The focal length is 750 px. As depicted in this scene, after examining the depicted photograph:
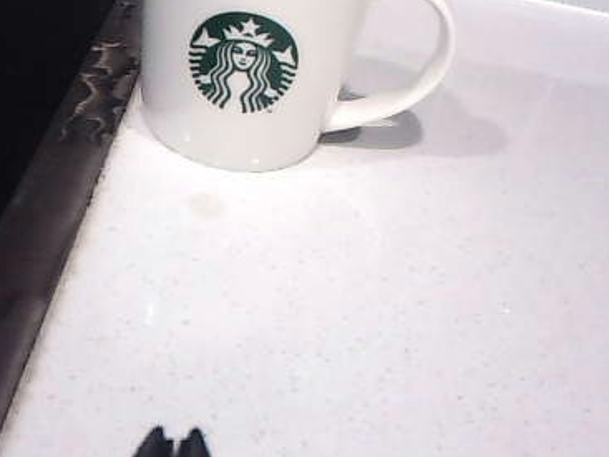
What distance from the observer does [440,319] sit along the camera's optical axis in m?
0.26

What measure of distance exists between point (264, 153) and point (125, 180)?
5.5cm

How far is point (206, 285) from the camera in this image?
0.24 m

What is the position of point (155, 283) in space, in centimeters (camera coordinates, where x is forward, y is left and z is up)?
(23.7, 4.7, -1.7)

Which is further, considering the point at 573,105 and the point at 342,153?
the point at 573,105

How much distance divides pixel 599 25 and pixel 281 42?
1.159ft

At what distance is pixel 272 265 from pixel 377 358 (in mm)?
48

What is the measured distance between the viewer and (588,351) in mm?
261

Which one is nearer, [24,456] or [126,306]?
[24,456]

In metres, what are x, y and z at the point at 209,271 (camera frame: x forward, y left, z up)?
(0.247, 0.031, -0.014)

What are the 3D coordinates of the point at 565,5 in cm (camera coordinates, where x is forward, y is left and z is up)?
(54.0, -18.5, 15.8)

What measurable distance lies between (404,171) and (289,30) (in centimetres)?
9.3

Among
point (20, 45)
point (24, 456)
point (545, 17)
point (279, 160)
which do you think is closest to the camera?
point (24, 456)

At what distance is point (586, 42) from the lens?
497 mm

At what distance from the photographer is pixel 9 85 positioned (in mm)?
411

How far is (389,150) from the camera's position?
0.33 m

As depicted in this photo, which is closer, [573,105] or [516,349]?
[516,349]

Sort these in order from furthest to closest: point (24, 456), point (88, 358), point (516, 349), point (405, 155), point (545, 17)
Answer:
point (545, 17) > point (405, 155) > point (516, 349) > point (88, 358) > point (24, 456)

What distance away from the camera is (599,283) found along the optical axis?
29.3cm

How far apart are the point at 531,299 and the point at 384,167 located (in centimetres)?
8.3

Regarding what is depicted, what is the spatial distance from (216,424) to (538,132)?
0.25m

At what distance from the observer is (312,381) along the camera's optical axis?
222 mm

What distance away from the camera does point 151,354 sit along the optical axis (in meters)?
0.22
